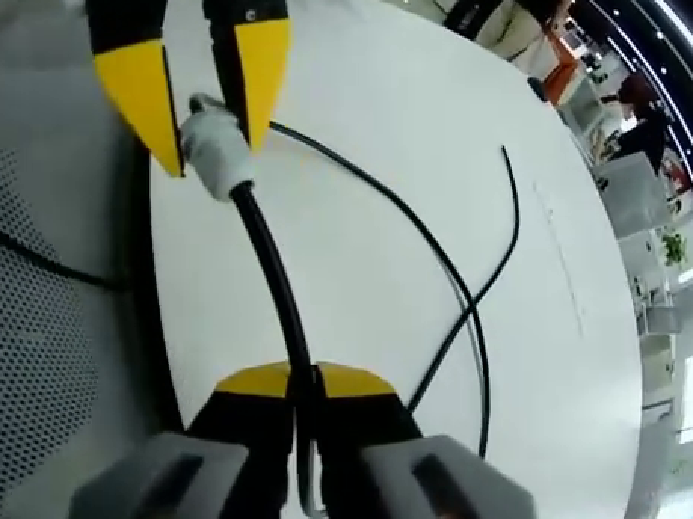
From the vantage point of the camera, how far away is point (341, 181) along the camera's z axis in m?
0.27

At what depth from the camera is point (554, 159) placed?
0.62 metres

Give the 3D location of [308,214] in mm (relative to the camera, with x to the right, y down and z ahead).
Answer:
(-29, -35, 246)

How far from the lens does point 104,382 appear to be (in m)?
0.14

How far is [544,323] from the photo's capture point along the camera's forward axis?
1.205 feet

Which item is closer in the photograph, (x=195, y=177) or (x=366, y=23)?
(x=195, y=177)

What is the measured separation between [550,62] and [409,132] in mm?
2022

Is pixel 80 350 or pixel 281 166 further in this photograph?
pixel 281 166

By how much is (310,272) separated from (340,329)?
0.05 meters

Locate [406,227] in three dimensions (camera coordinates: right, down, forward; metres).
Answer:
(0.056, -0.029, 0.293)

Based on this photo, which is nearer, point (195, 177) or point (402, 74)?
point (195, 177)

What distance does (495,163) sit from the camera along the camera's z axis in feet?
1.42

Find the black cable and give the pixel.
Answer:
(266, 266)

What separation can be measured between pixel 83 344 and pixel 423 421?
25.3 cm

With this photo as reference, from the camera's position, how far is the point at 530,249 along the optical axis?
0.40m

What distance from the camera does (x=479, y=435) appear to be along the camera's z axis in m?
0.26

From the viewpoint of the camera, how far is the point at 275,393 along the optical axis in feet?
0.28

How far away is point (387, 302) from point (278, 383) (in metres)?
0.17
